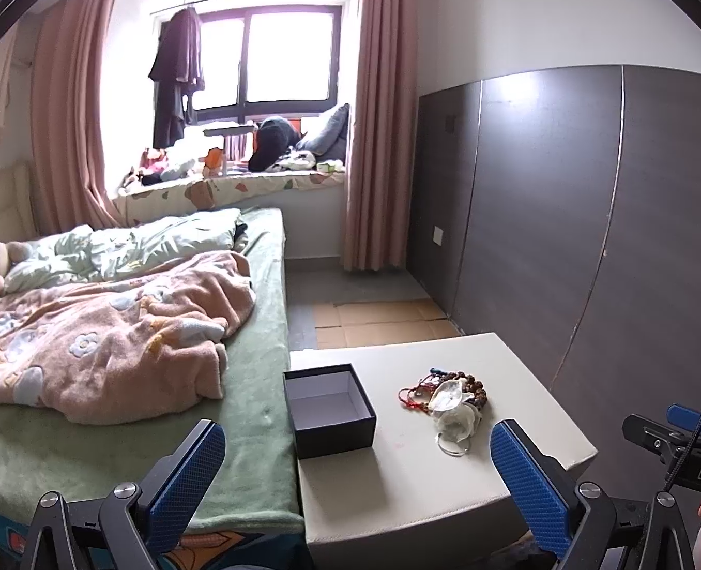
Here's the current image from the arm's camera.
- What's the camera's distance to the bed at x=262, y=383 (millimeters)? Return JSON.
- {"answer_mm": 494}
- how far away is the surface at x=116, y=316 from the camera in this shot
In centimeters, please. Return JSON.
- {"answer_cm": 51.9}
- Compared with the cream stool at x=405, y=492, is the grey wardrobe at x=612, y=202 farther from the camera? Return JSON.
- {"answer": true}
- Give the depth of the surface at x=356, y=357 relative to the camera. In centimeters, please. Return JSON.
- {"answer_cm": 57.1}
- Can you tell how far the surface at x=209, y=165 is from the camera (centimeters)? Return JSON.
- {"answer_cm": 181.0}
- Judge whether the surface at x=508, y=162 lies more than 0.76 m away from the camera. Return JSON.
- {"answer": true}
